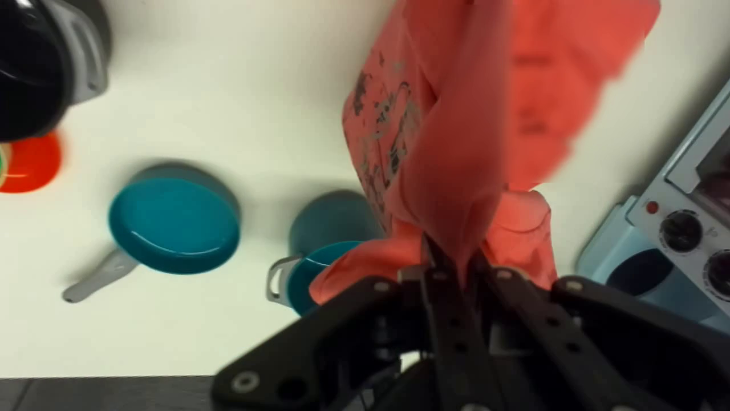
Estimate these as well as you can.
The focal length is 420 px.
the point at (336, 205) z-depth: 0.400 m.
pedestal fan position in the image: Not in the image.
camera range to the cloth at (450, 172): 0.155 m.
